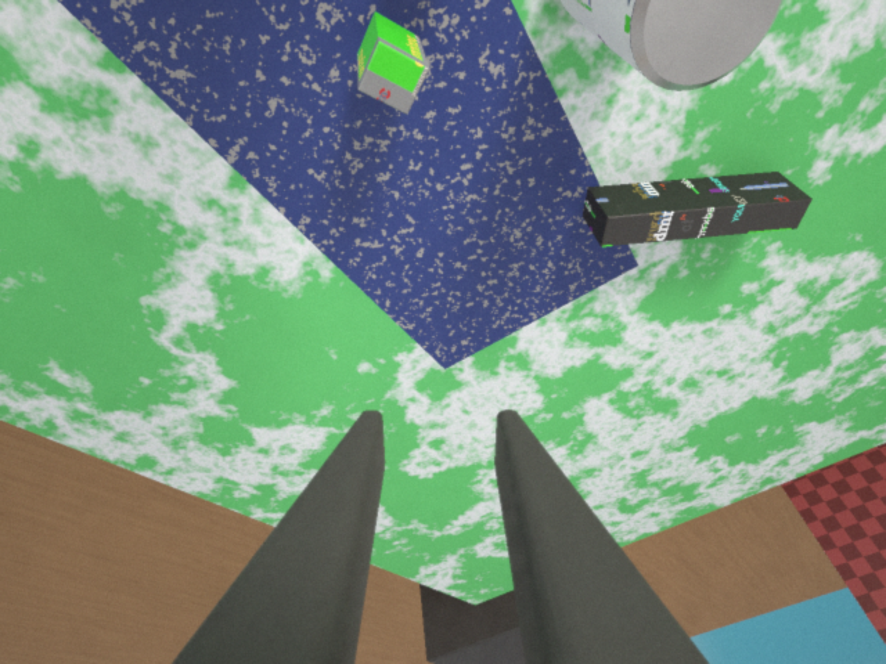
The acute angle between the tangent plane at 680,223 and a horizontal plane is 0 degrees.
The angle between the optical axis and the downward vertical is 44 degrees.
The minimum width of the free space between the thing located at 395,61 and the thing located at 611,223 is 16.5 centimetres.
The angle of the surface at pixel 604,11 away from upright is 0 degrees.
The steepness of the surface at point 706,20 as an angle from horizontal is 0 degrees.
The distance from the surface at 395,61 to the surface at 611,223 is 19.1 centimetres.
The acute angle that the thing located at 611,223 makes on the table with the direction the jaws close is 1 degree.
